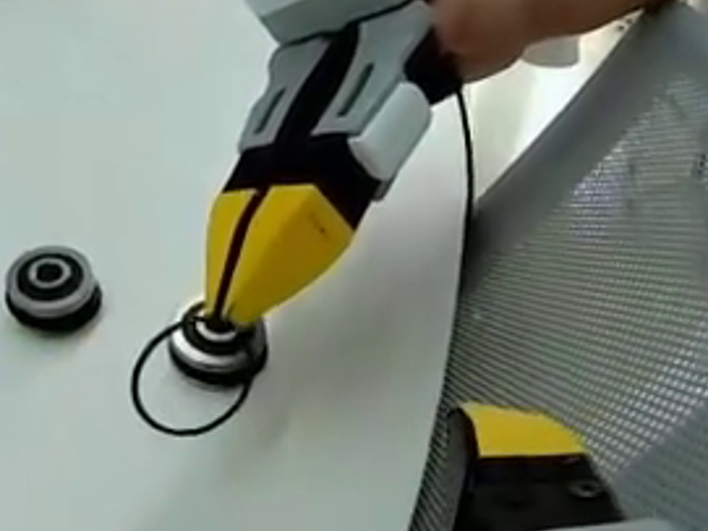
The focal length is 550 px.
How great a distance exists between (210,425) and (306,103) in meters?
0.13

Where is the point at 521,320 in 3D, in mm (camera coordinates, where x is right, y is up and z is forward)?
(89, -31, 284)

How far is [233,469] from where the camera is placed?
203mm

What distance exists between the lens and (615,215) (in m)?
0.27

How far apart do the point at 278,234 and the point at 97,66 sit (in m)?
0.35

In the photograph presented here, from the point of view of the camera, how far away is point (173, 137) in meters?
0.35

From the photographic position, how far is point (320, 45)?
0.709ft

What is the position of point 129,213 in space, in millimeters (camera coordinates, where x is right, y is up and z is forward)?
(-125, 27, 291)

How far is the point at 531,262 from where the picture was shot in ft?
0.99

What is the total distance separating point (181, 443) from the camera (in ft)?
0.67

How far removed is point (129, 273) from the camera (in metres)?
0.26

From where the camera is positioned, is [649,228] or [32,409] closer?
[32,409]

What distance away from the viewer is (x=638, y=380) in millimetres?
212

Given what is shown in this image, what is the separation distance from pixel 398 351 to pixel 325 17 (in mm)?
156

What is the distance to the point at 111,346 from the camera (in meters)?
0.23

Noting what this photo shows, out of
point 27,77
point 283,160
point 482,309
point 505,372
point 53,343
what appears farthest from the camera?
point 27,77

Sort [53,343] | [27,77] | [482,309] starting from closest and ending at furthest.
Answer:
[53,343] < [482,309] < [27,77]

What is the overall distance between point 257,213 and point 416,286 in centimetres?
14.5

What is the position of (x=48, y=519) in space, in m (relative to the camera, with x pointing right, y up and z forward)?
(-0.103, -0.098, 0.165)

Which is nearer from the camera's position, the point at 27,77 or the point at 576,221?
the point at 576,221

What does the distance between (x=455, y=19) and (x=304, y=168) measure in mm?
120

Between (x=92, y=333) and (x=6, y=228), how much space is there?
9.1cm

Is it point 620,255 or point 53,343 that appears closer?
point 53,343
